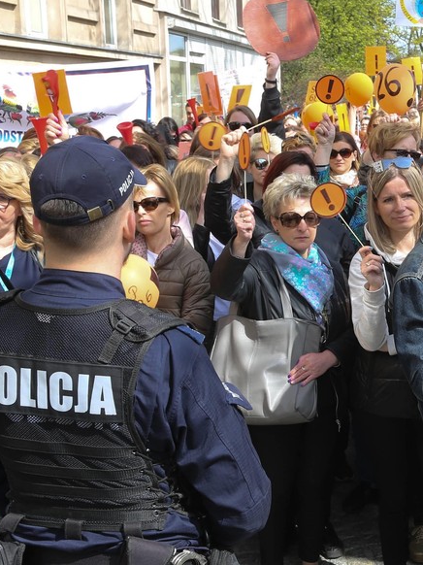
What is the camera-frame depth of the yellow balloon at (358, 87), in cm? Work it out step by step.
Opposite edges: (358, 72), (358, 106)
True span across the line of sight ≈ 29.4 cm
Apparent span = 106 - 72 = 34 px
Focal length ≈ 880 px
Distance = focal length * true span / apparent span = 880 * 29.4 / 34 = 760.9 cm
